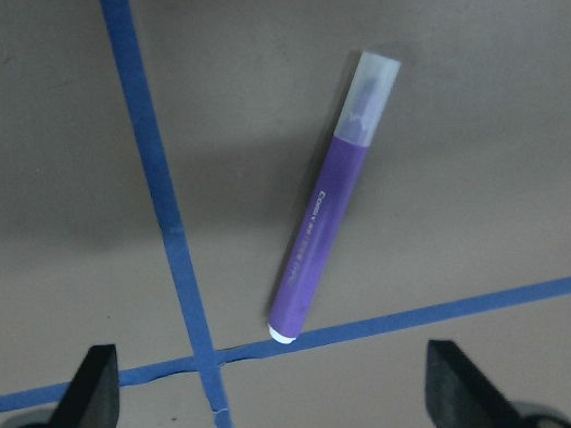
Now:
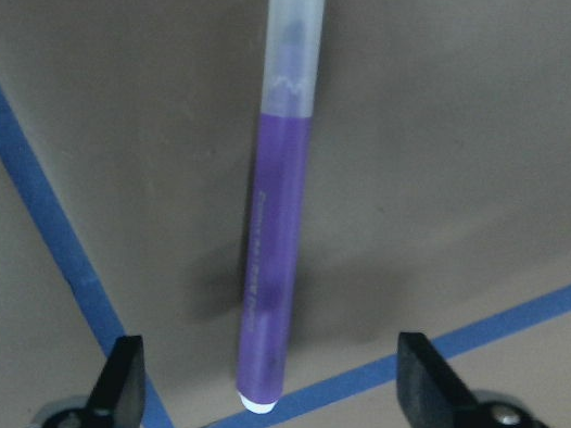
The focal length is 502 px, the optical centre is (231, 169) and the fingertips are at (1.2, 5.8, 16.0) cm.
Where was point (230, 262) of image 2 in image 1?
[279, 231]
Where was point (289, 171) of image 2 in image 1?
[346, 181]
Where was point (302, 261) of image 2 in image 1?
[337, 243]
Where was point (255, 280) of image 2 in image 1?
[302, 251]
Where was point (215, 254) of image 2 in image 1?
[271, 225]
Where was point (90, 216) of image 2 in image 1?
[187, 185]
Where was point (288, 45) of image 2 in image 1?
[366, 94]
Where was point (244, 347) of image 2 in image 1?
[281, 296]
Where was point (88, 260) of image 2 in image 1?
[179, 215]
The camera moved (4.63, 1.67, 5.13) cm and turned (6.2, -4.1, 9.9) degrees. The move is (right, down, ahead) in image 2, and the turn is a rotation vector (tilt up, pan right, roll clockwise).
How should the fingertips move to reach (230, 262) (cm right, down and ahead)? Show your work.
Match in image 1: (279, 231)
Lens distortion: small
Corrected for the turn = (279, 231) rotated by (-6.2, 4.1, -9.9) degrees = (332, 275)
Disparity in x = 332 - 230 = 102 px
Pixels from centre = 332 - 231 = 101 px
Depth = (focal length * move right - pixels from centre * move ahead) / disparity = (502 * 4.63 - 101 * 5.13) / 102 = (2324.26 - 518.13) / 102 = 1806.13 / 102 = 17.7 cm
Right of the camera = (x - centre x) * depth / focal length = (230 - 231) * 17.7 / 502 = 0.0 cm
Down from the camera = (y - centre y) * depth / focal length = (262 - 169) * 17.7 / 502 = 3.3 cm
From the fingertips = (right, down, depth) - fingertips = (0.0, 3.3, 17.7) - (1.2, 5.8, 16.0) = (-1.2, -2.5, 1.7) cm
Between the fingers? no
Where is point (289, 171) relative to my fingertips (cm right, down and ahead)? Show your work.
Match in image 1: (346, 181)
Lens distortion: small
Corrected for the turn = (346, 181) rotated by (-6.2, 4.1, -9.9) degrees = (390, 212)
Disparity in x = 390 - 289 = 101 px
Pixels from centre = 390 - 231 = 159 px
Depth = (focal length * move right - pixels from centre * move ahead) / disparity = (502 * 4.63 - 159 * 5.13) / 101 = (2324.26 - 815.67) / 101 = 1508.59 / 101 = 14.9 cm
Right of the camera = (x - centre x) * depth / focal length = (289 - 231) * 14.9 / 502 = 1.7 cm
Down from the camera = (y - centre y) * depth / focal length = (171 - 169) * 14.9 / 502 = 0.1 cm
From the fingertips = (right, down, depth) - fingertips = (1.7, 0.1, 14.9) - (1.2, 5.8, 16.0) = (0.5, -5.7, -1.1) cm
Between the fingers? no
